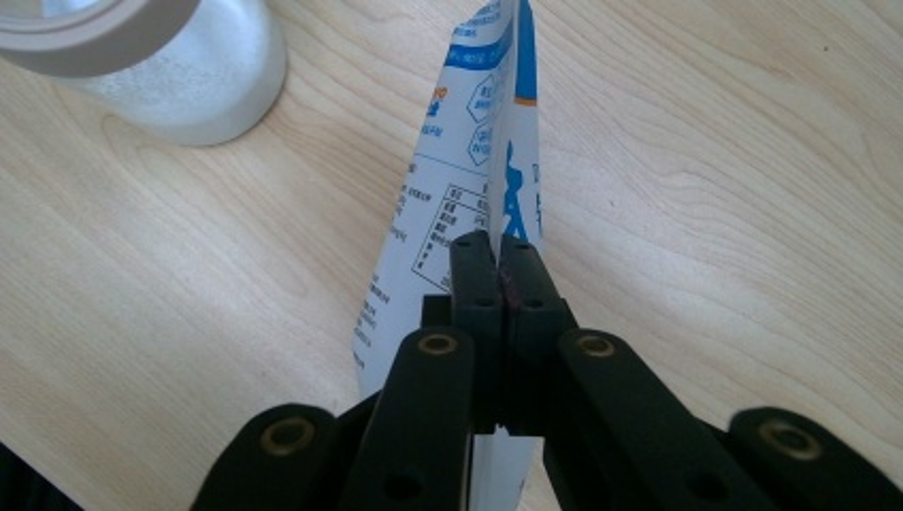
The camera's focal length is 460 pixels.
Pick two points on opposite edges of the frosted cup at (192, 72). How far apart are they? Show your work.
Physical span: about 9.0 cm
Edges: (41, 72), (284, 72)
Span in pixels = 284 - 41 = 243 px
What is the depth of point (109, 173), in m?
0.212
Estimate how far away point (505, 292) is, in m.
0.088
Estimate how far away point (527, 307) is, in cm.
7.9
